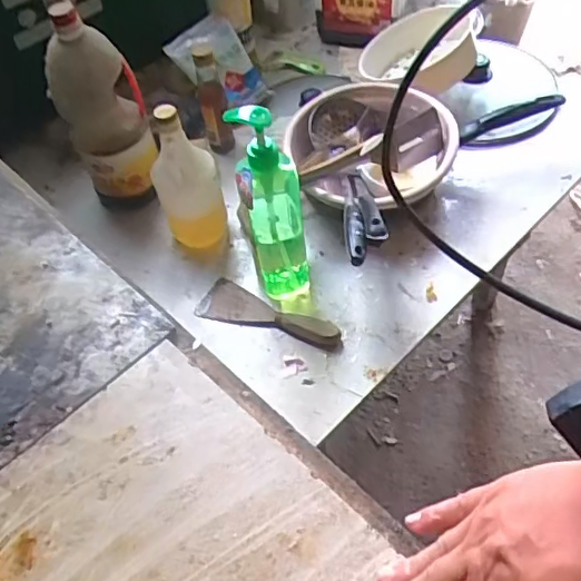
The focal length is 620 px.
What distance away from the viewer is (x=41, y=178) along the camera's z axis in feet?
3.383

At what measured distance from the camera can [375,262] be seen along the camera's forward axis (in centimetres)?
82.9

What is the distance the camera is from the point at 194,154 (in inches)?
31.08

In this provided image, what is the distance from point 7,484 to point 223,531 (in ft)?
0.540

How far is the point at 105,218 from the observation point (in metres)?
0.941

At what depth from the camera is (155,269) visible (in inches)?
34.84

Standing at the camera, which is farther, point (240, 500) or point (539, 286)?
point (539, 286)

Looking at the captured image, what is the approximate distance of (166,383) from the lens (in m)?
0.489

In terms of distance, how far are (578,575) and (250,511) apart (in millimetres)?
210

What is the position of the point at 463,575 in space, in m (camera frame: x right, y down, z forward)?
(0.094, 0.155, 0.335)

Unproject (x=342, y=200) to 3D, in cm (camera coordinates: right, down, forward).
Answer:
(7.0, -12.1, 83.5)

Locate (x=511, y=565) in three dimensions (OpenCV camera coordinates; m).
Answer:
(0.113, 0.140, 0.314)

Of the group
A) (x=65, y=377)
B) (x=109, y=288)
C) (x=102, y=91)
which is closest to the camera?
(x=65, y=377)

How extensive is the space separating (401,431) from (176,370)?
2.509ft

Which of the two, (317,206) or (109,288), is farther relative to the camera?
(317,206)

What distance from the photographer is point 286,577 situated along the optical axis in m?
0.396

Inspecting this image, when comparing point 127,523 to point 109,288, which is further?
point 109,288

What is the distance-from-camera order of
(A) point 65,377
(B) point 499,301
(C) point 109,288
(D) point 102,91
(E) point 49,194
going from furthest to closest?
(B) point 499,301 > (E) point 49,194 > (D) point 102,91 > (C) point 109,288 > (A) point 65,377

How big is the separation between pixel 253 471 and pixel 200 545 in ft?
0.198

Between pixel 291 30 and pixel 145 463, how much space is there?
1.021 m

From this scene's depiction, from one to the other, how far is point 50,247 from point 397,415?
77.6cm

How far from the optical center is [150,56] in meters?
1.157

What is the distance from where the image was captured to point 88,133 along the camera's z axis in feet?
2.775
